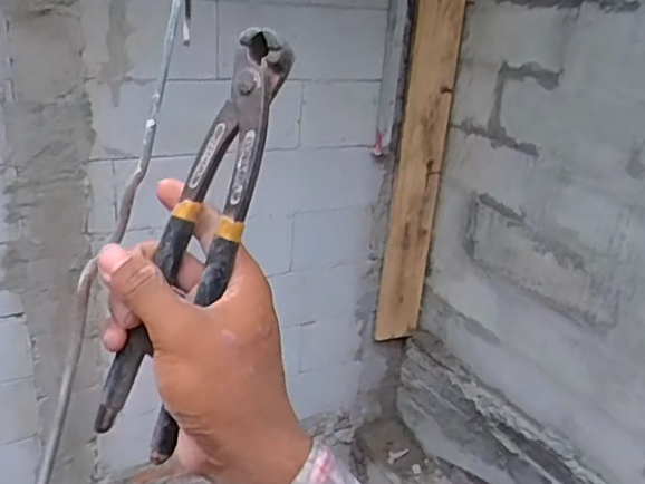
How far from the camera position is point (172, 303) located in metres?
0.29

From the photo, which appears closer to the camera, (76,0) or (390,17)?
(76,0)

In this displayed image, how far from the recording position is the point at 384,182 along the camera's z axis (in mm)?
2389

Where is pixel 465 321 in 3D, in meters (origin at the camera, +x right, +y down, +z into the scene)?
(0.547, 0.304, 2.434)

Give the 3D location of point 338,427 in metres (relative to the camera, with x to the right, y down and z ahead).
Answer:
(0.068, 0.777, 2.667)

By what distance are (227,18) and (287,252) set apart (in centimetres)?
79.9

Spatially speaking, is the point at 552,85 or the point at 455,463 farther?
the point at 455,463

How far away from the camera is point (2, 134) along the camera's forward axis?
162.7cm

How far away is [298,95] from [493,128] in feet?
2.44

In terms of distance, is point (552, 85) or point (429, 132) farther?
point (429, 132)

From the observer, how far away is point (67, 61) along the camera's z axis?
1642 mm

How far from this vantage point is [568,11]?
2.04m

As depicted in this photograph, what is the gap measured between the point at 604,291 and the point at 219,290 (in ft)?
5.64

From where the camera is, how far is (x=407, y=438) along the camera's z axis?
2.67m

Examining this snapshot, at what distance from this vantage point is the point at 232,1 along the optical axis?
197.1 cm

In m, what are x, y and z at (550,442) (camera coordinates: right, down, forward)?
(0.730, 0.641, 2.041)

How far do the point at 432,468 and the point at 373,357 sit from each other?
0.49 meters

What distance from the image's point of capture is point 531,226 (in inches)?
81.56

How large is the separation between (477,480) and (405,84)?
57.06 inches

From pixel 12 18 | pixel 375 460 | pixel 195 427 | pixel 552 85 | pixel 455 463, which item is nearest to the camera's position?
pixel 195 427

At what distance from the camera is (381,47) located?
86.32 inches

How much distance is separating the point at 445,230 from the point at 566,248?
0.63 m

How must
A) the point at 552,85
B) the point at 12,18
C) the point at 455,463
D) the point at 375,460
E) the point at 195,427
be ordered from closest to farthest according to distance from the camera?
the point at 195,427 < the point at 12,18 < the point at 552,85 < the point at 455,463 < the point at 375,460
